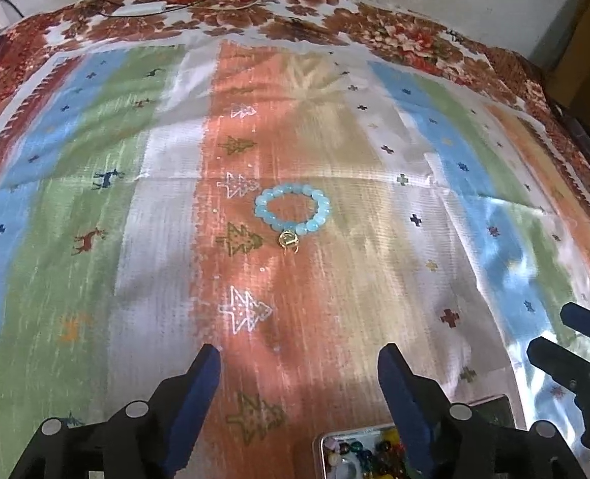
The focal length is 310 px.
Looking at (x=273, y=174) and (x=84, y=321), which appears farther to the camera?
(x=273, y=174)

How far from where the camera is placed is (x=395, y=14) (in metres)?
0.78

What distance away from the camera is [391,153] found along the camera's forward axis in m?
0.39

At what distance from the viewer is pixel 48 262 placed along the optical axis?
0.22 meters

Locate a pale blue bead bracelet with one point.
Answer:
(292, 208)

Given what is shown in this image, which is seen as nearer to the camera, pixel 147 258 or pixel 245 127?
pixel 147 258

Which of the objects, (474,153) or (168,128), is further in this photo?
(474,153)

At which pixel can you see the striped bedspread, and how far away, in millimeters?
(54,244), 232 millimeters

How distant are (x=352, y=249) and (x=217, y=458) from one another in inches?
8.43

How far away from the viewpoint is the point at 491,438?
0.181ft

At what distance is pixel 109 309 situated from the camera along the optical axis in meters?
0.21

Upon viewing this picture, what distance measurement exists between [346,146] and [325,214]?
0.414ft

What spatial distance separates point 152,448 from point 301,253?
0.750ft

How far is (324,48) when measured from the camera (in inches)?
23.41

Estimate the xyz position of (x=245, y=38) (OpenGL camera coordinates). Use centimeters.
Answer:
(-10.5, 43.6, -56.5)

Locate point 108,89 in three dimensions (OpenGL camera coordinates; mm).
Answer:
(-294, 249, -392)

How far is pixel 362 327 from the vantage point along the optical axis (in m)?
0.25

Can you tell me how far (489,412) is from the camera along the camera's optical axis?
153 millimetres

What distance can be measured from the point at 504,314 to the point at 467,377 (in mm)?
102
